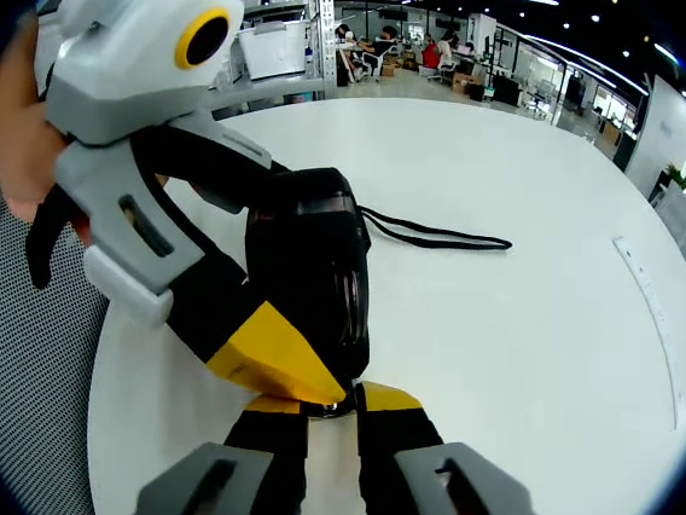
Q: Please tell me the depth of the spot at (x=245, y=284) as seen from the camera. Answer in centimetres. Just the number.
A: 7.6
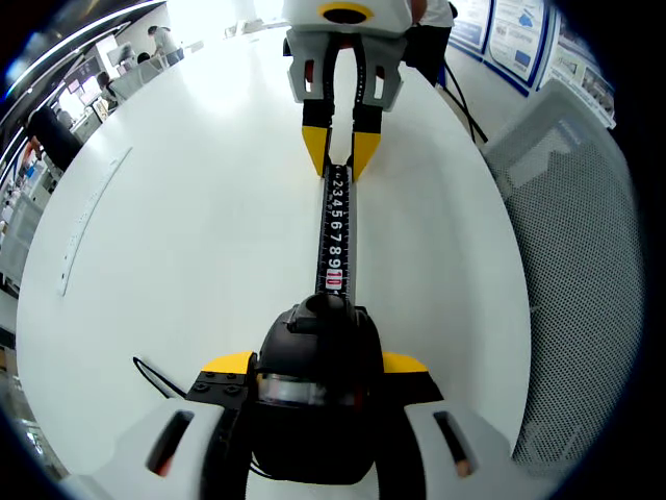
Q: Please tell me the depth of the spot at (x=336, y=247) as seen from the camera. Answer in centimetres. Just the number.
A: 15.3
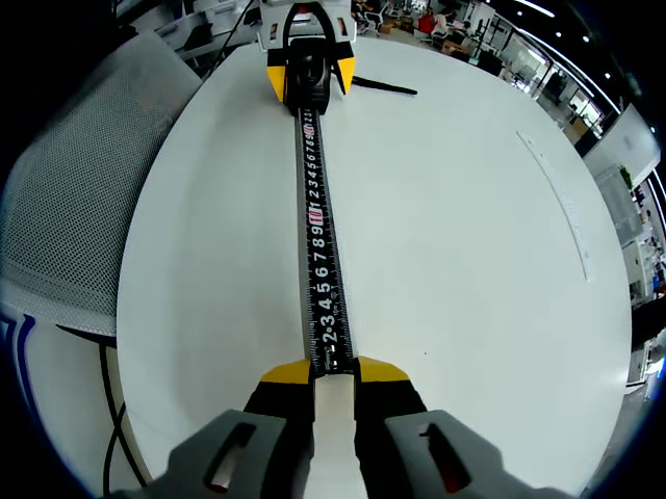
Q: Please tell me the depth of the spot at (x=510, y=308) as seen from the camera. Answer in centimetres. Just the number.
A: 14.4
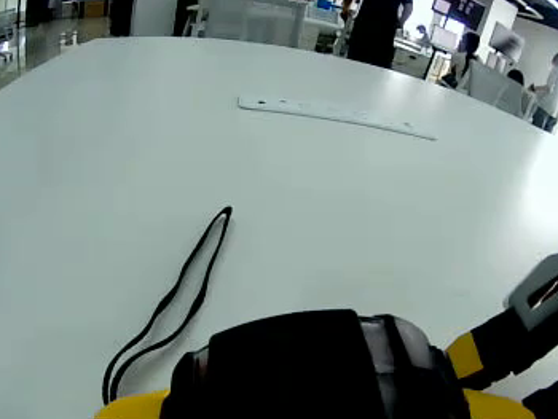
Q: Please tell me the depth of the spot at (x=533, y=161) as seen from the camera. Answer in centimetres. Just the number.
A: 57.2
